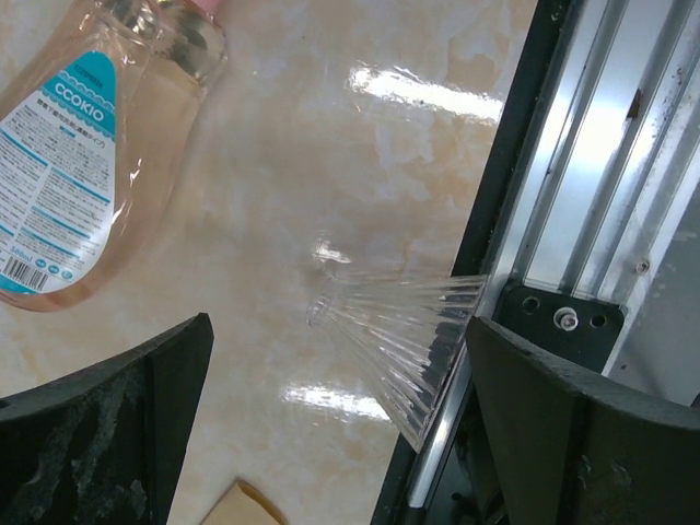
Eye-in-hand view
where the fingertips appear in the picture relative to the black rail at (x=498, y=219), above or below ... below
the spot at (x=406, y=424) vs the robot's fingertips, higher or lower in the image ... lower
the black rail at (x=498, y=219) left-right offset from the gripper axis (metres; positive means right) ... 0.089
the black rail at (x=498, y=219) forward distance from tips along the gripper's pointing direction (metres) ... 0.098
